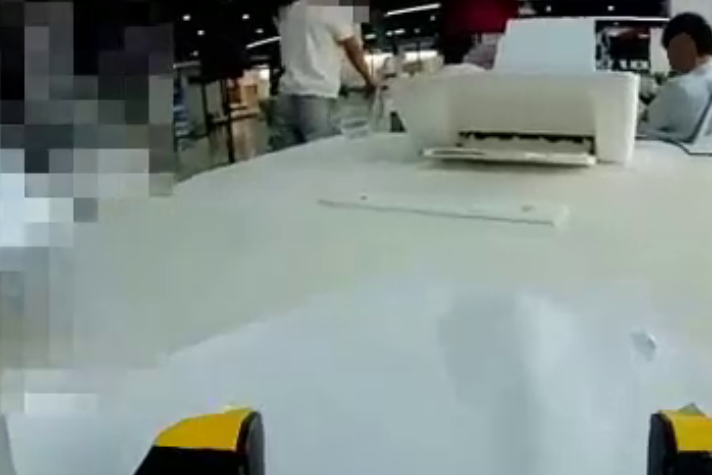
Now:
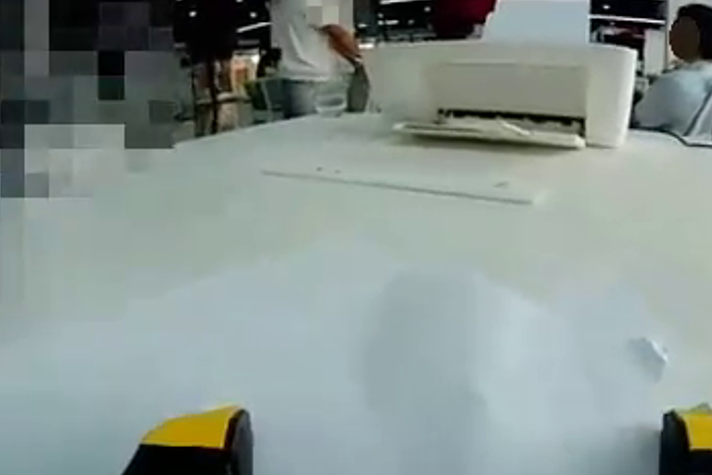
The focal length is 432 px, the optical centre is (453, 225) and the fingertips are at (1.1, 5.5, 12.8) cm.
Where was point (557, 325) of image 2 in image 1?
[578, 333]
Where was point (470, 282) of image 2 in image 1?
[500, 299]
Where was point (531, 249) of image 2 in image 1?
[556, 266]
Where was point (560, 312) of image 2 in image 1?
[581, 322]
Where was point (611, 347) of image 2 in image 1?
[624, 352]
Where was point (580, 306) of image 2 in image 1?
[597, 312]
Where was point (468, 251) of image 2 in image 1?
[505, 271]
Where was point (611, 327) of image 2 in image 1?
[626, 333]
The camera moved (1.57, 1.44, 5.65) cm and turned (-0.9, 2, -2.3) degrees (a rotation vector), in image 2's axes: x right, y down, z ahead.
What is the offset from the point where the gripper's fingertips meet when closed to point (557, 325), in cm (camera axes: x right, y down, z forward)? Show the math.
Same point in image 1: (578, 333)
Lens distortion: small
Without the rotation = (578, 333) rotated by (0.9, -2, 2.3) degrees = (557, 329)
Parallax in y = 329 − 325 = 4 px, too small to triangulate
Estimated depth ≈ 17.5 cm
Right of the camera ≈ 4.4 cm
Down from the camera ≈ 4.2 cm
Offset = (right, down, depth) − fingertips = (4.4, 4.2, 17.5) − (1.1, 5.5, 12.8) = (3.3, -1.3, 4.7) cm
Between the fingers? no
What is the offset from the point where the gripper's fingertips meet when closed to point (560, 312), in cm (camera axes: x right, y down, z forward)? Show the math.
Same point in image 1: (581, 322)
Lens distortion: small
Without the rotation = (581, 322) rotated by (0.9, -2, 2.3) degrees = (561, 319)
Parallax in y = 319 − 312 = 7 px, too small to triangulate
Estimated depth ≈ 18.4 cm
Right of the camera ≈ 4.7 cm
Down from the camera ≈ 3.9 cm
Offset = (right, down, depth) − fingertips = (4.7, 3.9, 18.4) − (1.1, 5.5, 12.8) = (3.6, -1.6, 5.6) cm
Between the fingers? no
